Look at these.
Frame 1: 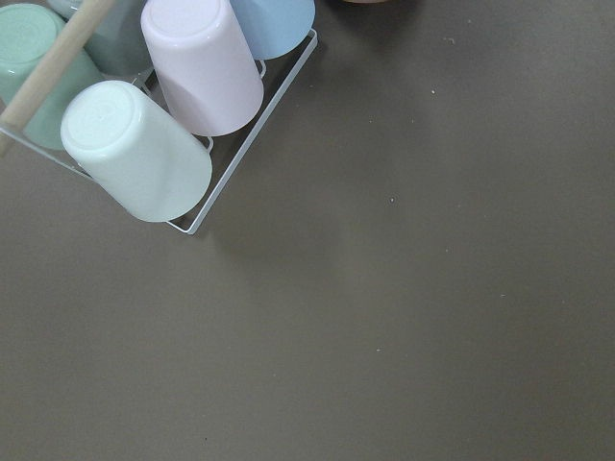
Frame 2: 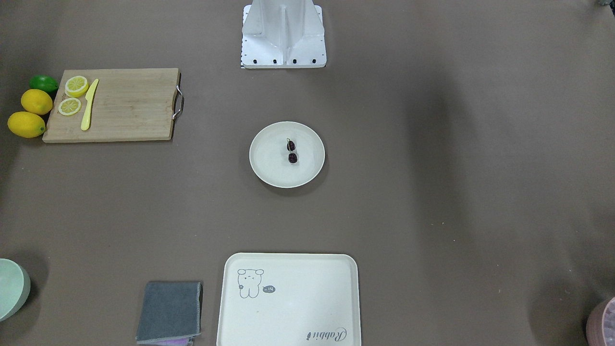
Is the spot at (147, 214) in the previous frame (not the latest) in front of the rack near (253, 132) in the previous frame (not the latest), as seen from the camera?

yes

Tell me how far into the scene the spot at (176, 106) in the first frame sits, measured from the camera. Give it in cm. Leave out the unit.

30

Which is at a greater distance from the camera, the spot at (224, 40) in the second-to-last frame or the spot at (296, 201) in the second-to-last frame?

spot at (296, 201) in the second-to-last frame

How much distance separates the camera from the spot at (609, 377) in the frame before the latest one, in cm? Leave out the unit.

37

